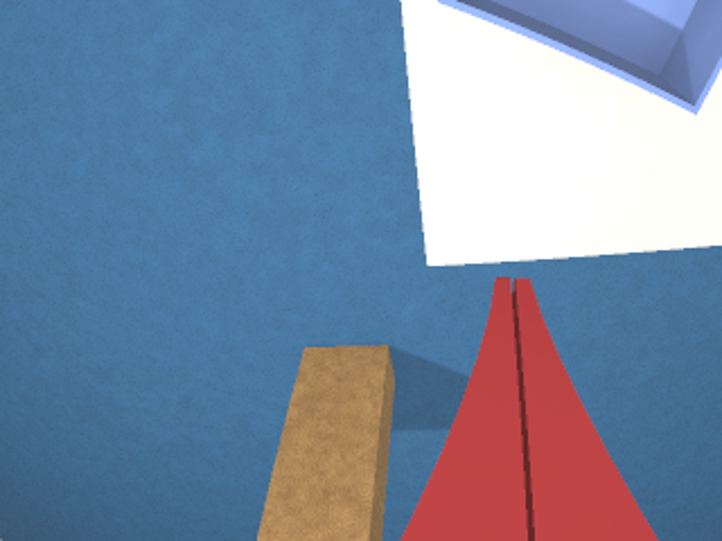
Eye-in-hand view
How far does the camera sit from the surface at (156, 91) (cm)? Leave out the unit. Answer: 130
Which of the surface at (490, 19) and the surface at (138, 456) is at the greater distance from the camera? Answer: surface at (138, 456)
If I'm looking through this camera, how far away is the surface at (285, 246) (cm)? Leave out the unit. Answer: 153
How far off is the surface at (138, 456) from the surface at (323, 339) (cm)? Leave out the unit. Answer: 132
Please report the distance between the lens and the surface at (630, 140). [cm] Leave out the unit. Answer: 42
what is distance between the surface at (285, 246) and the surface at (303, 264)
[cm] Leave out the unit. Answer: 7
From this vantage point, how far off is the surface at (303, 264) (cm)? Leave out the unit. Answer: 156
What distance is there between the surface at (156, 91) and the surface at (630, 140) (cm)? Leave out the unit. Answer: 121
